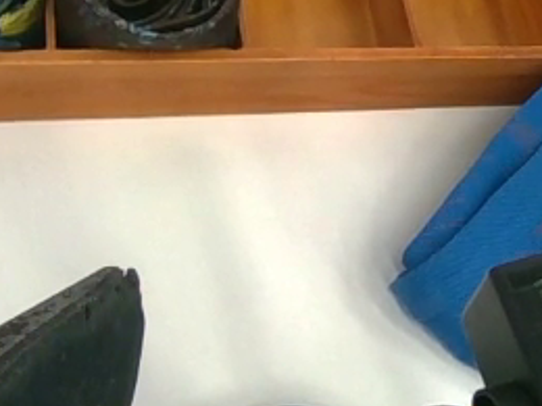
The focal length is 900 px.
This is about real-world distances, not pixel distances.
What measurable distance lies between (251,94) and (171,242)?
0.262 feet

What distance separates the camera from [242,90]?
1.425ft

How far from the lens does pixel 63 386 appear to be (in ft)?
0.396

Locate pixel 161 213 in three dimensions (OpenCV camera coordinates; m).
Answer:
(-0.048, 0.004, 0.426)

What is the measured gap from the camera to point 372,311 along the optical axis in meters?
0.421

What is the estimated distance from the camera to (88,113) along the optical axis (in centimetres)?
43.5

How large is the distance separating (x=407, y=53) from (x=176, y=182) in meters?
0.126

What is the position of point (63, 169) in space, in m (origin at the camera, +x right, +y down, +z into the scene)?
(-0.092, -0.016, 0.427)

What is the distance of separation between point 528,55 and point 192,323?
21.0 centimetres

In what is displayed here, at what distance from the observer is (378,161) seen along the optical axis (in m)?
0.456

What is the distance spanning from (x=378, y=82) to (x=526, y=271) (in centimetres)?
25.2

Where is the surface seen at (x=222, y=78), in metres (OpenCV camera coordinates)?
(-0.021, -0.058, 0.421)

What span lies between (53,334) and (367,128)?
358 millimetres

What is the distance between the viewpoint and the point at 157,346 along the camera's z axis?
39.9 centimetres

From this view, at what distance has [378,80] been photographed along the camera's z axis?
0.442 m

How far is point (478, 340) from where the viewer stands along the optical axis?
8.54 inches

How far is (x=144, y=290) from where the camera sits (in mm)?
408

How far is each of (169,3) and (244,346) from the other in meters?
0.164
